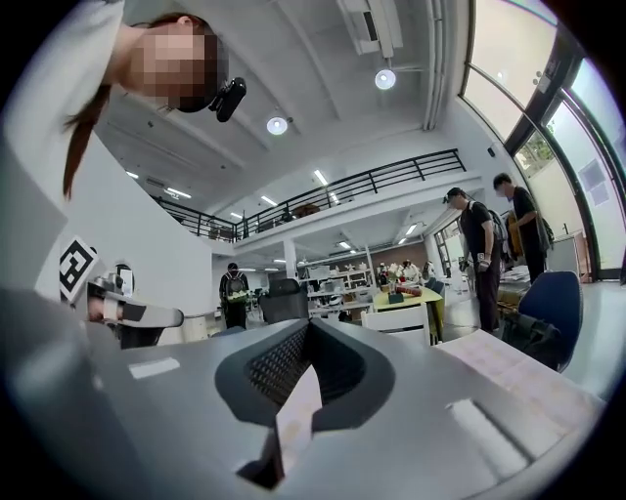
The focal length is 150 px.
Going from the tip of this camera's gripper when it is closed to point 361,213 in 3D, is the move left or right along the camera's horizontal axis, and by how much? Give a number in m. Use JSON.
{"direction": "right", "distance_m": 1.147}

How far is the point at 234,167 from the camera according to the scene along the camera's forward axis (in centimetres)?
497.2

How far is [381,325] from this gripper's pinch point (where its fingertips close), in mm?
812

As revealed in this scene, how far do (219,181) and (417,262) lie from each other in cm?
949.8

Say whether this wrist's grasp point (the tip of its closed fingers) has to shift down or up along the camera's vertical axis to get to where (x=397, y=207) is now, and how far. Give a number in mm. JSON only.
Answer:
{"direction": "up", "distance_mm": 953}

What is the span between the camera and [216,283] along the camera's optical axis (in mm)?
5119

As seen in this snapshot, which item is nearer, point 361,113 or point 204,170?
point 361,113

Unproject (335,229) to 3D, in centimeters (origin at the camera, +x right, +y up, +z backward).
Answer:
(61.1, 48.1, -410.6)

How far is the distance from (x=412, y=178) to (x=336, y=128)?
289.8 cm

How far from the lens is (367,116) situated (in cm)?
362.4

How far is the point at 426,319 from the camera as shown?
0.609 m

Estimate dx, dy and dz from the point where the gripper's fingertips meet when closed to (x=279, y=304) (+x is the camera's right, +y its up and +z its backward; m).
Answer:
(-0.332, -0.518, -1.281)

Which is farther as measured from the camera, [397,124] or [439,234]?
[439,234]

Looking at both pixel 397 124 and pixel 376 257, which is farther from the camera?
pixel 376 257

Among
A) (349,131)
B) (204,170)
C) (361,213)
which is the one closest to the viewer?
(361,213)

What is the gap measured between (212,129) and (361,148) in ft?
15.797

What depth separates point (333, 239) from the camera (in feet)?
17.891

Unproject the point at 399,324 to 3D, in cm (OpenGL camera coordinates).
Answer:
(46.2, -41.8, -66.9)

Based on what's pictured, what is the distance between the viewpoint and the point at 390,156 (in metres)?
3.575

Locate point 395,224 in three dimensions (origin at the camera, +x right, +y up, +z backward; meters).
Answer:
(2.738, 0.762, -4.498)

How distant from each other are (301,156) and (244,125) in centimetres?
214.3

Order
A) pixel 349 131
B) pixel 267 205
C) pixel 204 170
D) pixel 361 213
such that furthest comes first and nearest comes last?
pixel 267 205 → pixel 204 170 → pixel 349 131 → pixel 361 213

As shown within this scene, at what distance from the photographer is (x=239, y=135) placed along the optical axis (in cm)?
388.2

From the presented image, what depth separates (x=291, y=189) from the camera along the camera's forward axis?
6368 mm

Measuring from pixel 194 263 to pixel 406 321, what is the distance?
10.583ft

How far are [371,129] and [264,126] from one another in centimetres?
340.0

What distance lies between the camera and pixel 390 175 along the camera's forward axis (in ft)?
11.443
